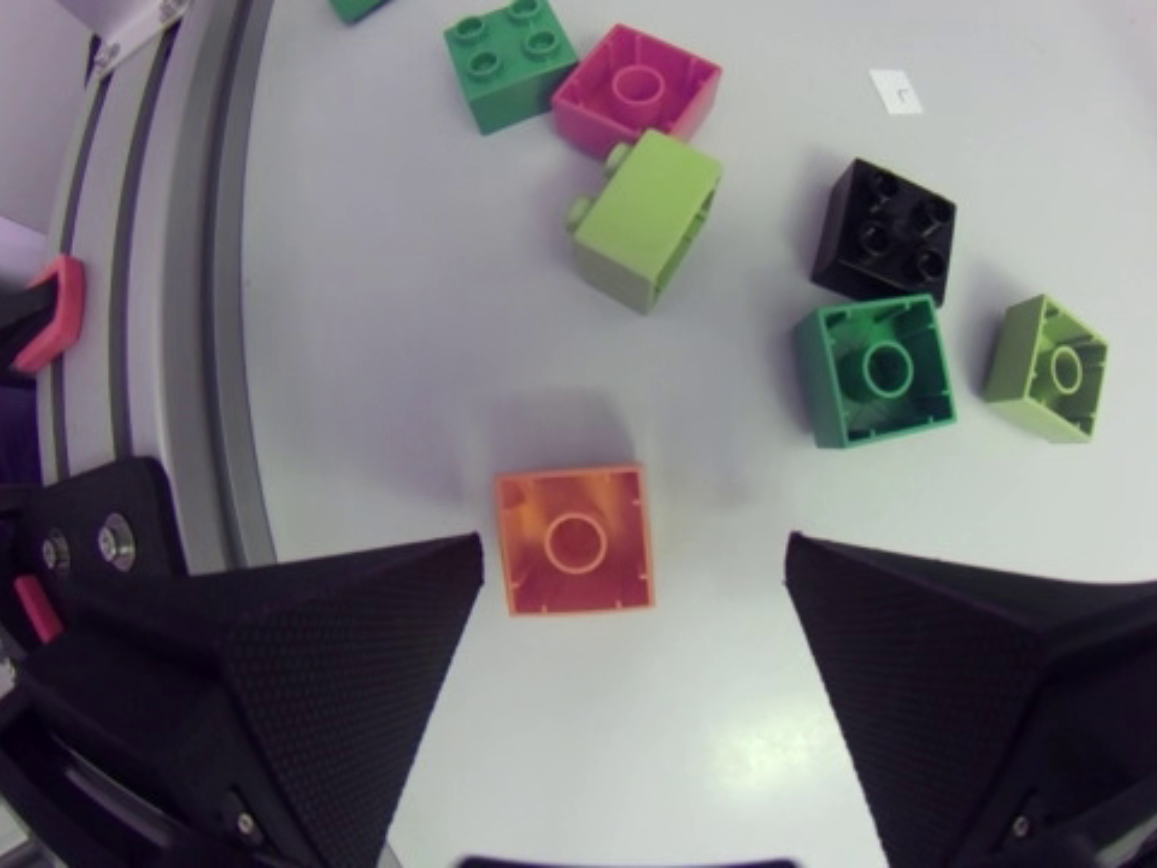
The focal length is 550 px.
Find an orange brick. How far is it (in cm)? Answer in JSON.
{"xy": [574, 541], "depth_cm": 11.6}
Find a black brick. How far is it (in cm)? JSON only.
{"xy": [885, 230], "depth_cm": 11.8}
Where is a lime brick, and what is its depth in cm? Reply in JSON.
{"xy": [644, 218], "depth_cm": 10.8}
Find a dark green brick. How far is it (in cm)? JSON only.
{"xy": [509, 56], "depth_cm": 12.3}
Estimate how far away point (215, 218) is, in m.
0.123
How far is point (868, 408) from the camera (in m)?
0.127
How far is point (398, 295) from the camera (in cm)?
13.7
